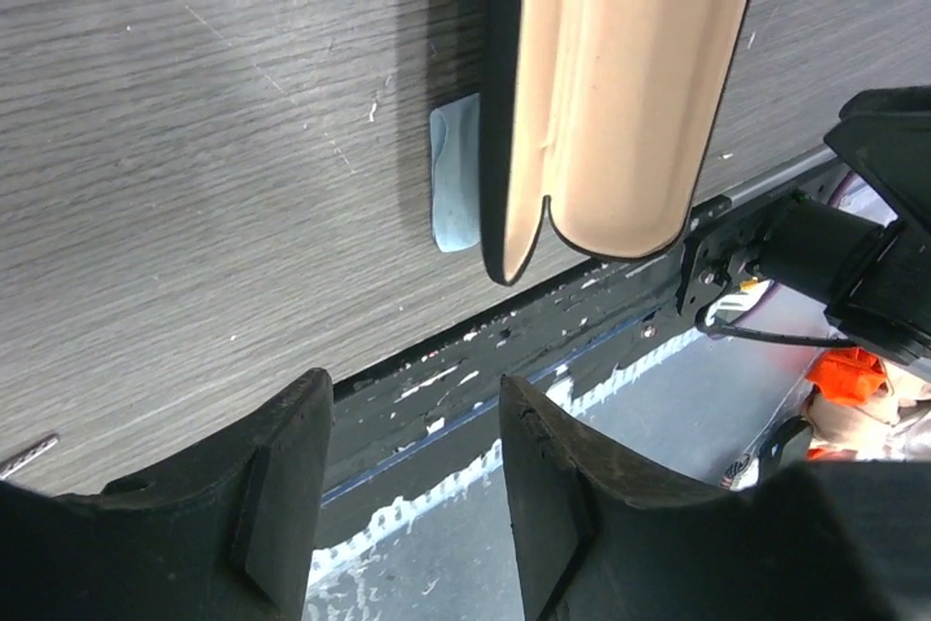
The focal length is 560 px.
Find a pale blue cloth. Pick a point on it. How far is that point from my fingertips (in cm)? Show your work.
Where the fingertips would meet: at (413, 381), depth: about 14.9 cm
Pale blue cloth: at (455, 119), depth: about 21.9 cm
Ahead = object depth - fingertip depth = 21.9 - 14.9 = 7.0 cm
Right of the fingertips: about 1.5 cm
Down from the fingertips: about -9.4 cm
Total distance = sqrt(ahead^2 + right^2 + down^2) = sqrt(7.0^2 + 1.5^2 + (-9.4)^2) = 11.8 cm
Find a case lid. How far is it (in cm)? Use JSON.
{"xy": [603, 70], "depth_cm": 22.4}
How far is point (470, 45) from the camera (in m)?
0.207
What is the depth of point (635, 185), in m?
0.246
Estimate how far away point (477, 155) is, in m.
0.234
